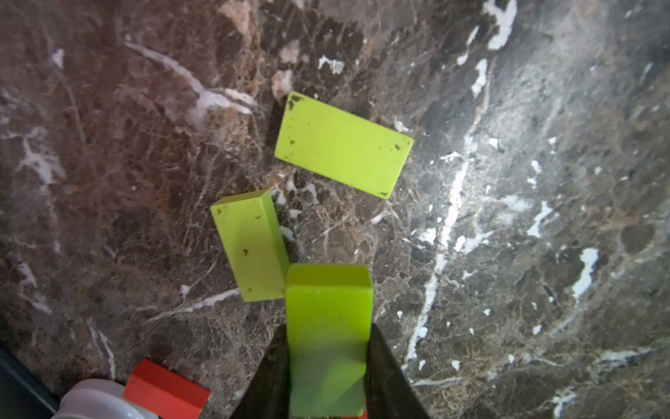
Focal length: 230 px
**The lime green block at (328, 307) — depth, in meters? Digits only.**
0.075

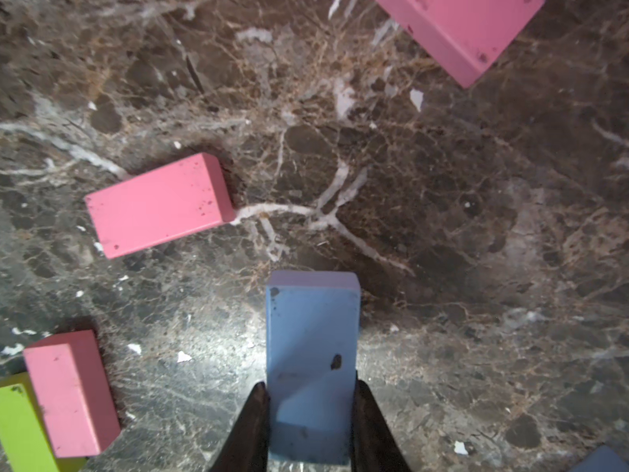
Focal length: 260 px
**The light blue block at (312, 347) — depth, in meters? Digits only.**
0.080

